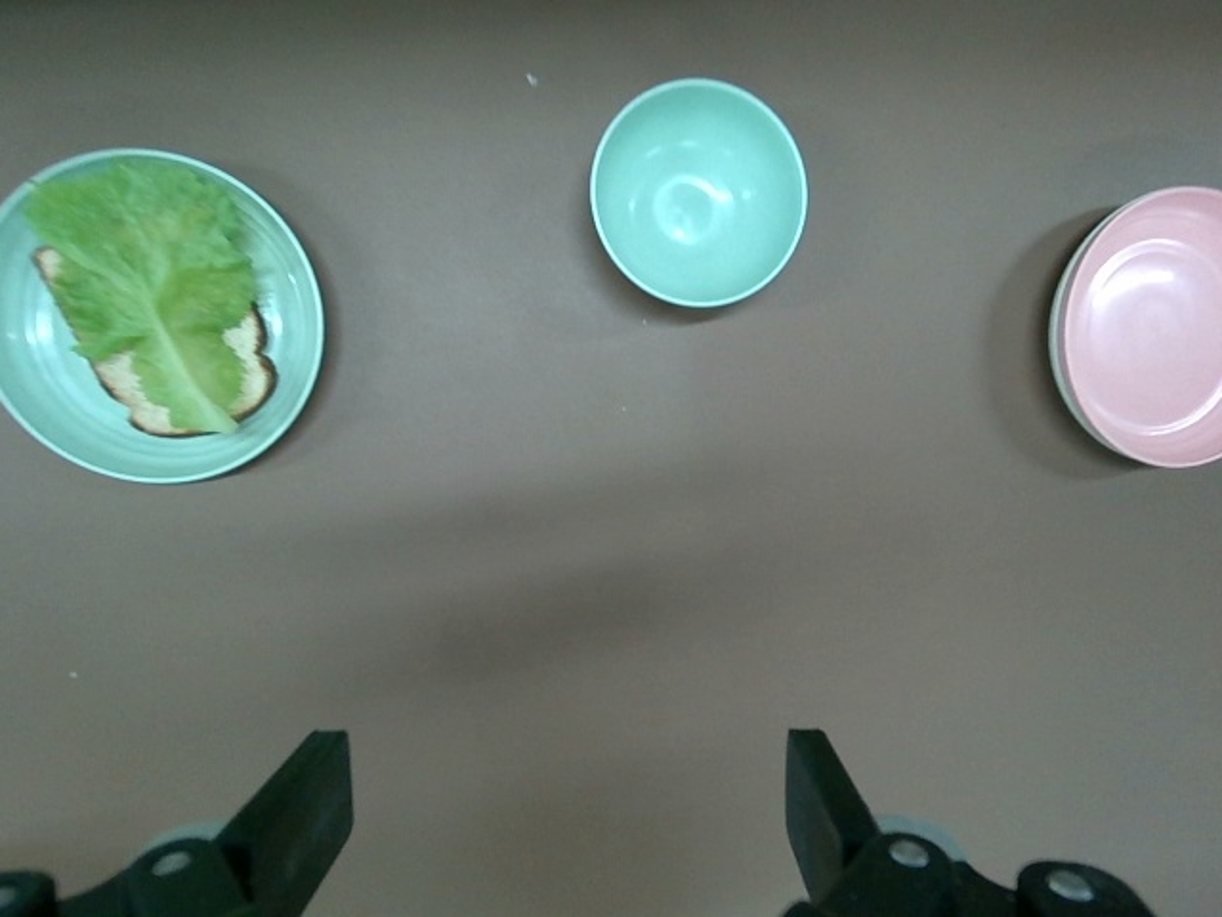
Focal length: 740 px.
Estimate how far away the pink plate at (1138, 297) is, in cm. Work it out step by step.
Physical size ≈ 18.2 cm
Edge pixels: (1136, 201), (1136, 459)
Size in the image = 459 − 201 = 258 px
Depth = focal length × physical size ÷ size in the image = 740 × 18.2 ÷ 258 = 52.2 cm
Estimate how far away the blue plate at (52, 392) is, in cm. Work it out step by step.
Physical size ≈ 20.1 cm
Edge pixels: (162, 151), (162, 482)
Size in the image = 482 − 151 = 331 px
Depth = focal length × physical size ÷ size in the image = 740 × 20.1 ÷ 331 = 44.9 cm
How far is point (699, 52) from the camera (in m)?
0.491
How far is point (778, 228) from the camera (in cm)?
47.1
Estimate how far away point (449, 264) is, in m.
0.486
